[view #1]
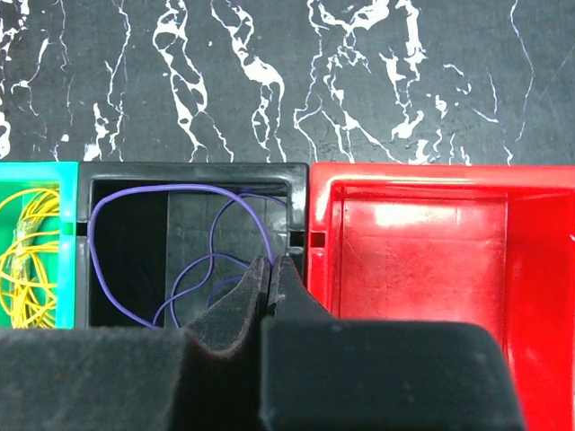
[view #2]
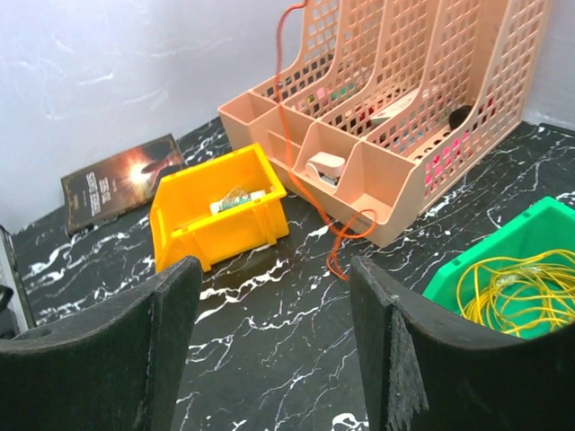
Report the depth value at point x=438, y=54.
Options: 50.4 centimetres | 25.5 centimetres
50.4 centimetres

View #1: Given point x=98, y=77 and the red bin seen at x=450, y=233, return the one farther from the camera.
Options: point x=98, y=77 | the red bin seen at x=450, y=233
point x=98, y=77

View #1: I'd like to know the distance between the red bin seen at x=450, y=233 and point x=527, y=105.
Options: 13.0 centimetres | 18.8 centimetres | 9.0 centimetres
9.0 centimetres

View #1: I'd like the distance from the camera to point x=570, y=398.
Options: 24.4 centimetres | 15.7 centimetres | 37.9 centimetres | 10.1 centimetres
15.7 centimetres

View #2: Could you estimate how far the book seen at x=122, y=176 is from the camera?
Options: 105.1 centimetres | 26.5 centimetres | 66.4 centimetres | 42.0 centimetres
66.4 centimetres

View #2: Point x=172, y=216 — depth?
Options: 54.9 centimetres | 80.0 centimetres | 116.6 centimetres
54.9 centimetres

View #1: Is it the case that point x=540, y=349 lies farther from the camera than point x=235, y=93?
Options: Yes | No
No

